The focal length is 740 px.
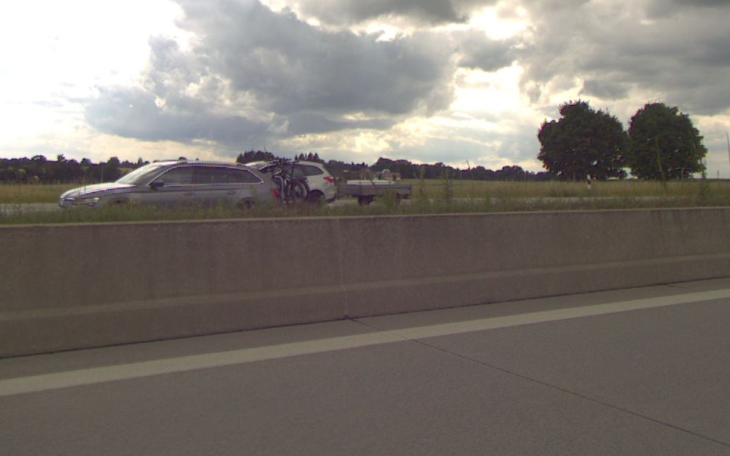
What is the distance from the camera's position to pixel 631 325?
23.5 ft

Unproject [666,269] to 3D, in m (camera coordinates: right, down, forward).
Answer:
(3.80, 0.48, 10.34)

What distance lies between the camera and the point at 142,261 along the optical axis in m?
5.90

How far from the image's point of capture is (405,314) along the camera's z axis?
23.3ft

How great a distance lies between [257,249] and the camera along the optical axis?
6589 millimetres

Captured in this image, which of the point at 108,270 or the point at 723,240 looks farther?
the point at 723,240

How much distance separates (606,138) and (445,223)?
54.4 m

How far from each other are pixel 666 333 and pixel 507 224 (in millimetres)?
2179

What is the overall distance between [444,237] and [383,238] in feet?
2.62

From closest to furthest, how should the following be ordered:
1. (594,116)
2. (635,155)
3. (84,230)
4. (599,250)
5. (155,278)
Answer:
(84,230)
(155,278)
(599,250)
(594,116)
(635,155)

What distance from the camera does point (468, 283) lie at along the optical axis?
8.13 metres

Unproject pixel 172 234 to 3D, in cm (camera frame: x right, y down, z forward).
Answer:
(-161, 6, 607)

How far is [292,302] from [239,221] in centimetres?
87

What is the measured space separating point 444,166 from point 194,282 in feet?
16.1

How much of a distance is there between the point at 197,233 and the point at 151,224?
1.37 feet

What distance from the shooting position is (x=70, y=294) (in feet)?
18.0

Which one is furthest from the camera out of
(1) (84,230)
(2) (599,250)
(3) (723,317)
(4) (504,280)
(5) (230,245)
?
(2) (599,250)

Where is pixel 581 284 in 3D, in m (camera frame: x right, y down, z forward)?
(2.44, 0.61, 9.13)

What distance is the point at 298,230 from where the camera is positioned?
6.88m

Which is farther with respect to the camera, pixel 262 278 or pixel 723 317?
pixel 723 317

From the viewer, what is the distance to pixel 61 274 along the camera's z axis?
18.0ft

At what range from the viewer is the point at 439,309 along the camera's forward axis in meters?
7.36
